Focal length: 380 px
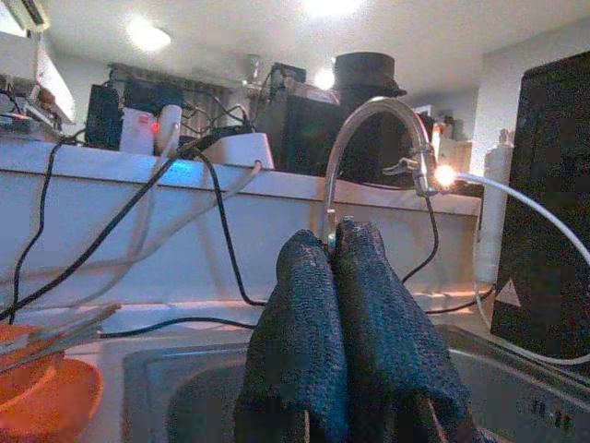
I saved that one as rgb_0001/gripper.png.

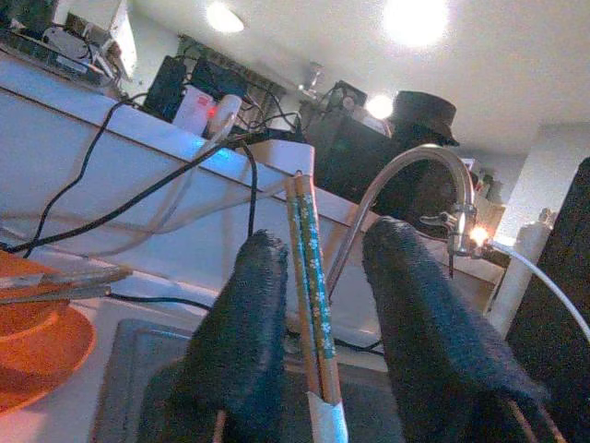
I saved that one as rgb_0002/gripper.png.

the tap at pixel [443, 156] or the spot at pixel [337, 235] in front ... tap at pixel [443, 156]
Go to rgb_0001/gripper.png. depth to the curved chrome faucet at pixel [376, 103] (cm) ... 44.1
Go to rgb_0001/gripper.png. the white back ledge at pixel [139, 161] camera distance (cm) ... 43.1
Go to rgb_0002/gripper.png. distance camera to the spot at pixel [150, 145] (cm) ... 42.9
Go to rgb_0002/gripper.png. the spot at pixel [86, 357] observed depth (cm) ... 31.9
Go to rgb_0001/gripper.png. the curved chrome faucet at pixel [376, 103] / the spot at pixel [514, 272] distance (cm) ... 35.6
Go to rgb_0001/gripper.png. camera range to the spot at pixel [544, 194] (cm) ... 53.0
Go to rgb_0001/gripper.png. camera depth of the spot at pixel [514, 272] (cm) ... 57.8
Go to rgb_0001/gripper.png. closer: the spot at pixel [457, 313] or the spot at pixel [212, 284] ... spot at pixel [212, 284]
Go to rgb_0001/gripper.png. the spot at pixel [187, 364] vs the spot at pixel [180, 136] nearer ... spot at pixel [187, 364]
